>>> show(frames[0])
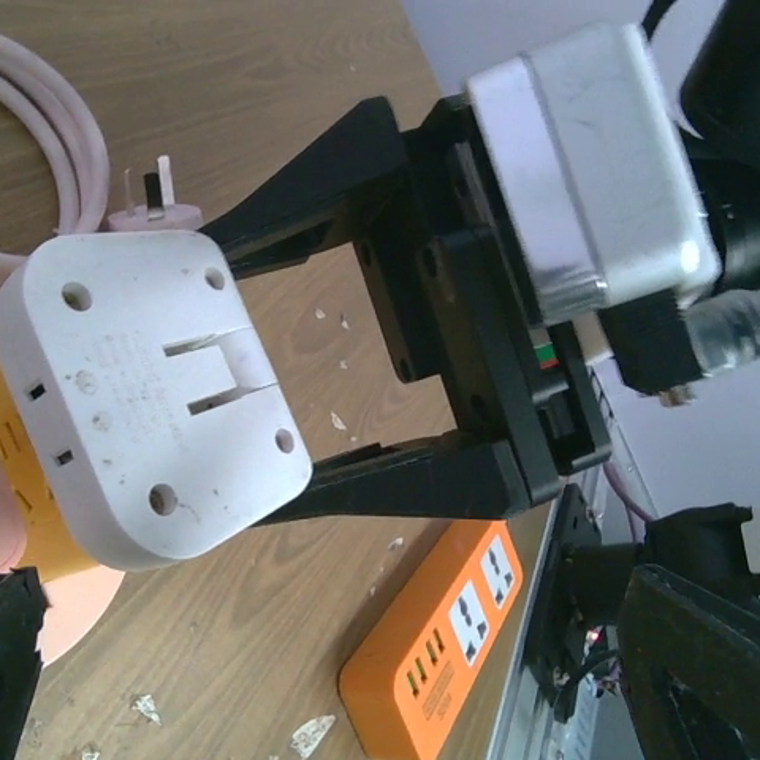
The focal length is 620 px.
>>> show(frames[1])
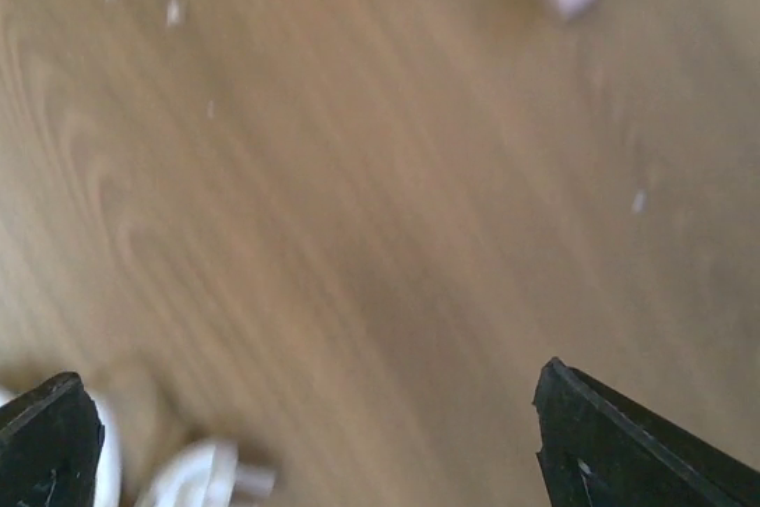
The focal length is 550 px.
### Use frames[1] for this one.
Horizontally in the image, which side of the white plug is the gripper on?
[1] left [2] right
2

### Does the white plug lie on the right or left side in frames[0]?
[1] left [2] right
1

